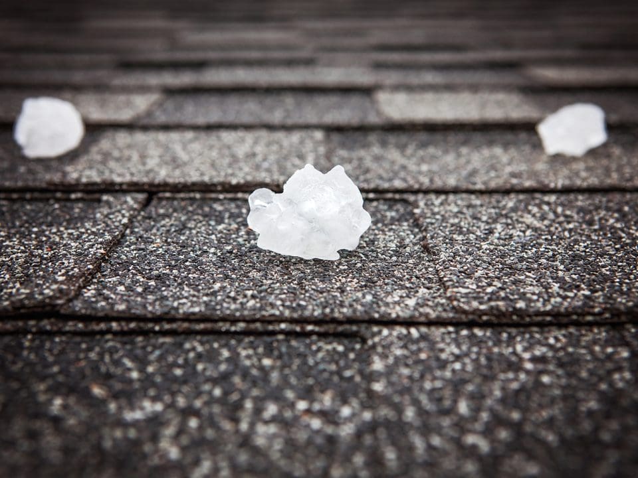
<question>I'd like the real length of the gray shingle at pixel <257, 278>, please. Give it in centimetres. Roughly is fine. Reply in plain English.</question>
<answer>Taking its longest dimension, the gray shingle at pixel <257, 278> measures about 14 cm.</answer>
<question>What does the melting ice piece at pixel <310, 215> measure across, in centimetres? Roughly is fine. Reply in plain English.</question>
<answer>The breadth of the melting ice piece at pixel <310, 215> is about 5 cm.</answer>
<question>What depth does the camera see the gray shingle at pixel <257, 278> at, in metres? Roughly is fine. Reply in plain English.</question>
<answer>In camera coordinates, the gray shingle at pixel <257, 278> has a depth of 0.27 m.</answer>
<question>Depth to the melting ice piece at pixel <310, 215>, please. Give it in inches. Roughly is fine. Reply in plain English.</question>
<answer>From where the picture was taken, the melting ice piece at pixel <310, 215> is about 11 in away.</answer>
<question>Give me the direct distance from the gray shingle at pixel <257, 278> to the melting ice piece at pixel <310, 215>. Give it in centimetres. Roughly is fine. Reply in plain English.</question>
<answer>As the crow flies, the gray shingle at pixel <257, 278> to the melting ice piece at pixel <310, 215> is 4 cm.</answer>
